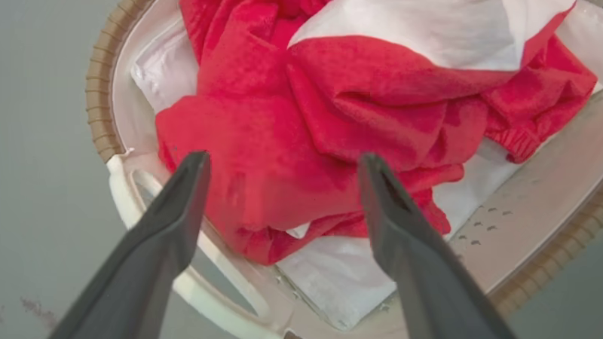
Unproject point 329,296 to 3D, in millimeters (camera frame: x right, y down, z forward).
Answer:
(16, 71, 212)

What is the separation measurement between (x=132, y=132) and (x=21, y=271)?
0.239 m

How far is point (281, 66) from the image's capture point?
0.625 feet

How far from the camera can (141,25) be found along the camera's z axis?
0.186m

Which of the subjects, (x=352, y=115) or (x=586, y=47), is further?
(x=586, y=47)

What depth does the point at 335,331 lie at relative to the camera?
197 mm

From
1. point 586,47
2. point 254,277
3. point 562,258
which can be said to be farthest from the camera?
point 586,47

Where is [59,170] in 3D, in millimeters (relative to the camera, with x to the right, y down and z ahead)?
(-224, 1, 321)

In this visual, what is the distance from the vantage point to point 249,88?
0.194 metres

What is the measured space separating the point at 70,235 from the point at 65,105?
0.400 ft

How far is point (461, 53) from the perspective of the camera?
0.177 meters

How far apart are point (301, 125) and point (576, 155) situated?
149mm

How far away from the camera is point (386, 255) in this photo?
89mm

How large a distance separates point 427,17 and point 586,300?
30.5 centimetres

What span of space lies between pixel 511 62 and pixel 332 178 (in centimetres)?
10.4

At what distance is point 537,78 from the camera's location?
198 millimetres

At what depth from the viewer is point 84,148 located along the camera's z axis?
0.322 m

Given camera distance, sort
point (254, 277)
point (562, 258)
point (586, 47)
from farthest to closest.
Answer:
point (586, 47)
point (254, 277)
point (562, 258)

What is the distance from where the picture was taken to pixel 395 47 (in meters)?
0.168

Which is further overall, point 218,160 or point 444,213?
point 444,213

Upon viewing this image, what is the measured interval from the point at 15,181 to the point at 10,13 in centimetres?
16.9

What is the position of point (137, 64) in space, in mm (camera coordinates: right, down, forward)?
(-91, -58, 192)

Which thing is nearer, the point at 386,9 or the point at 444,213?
the point at 386,9
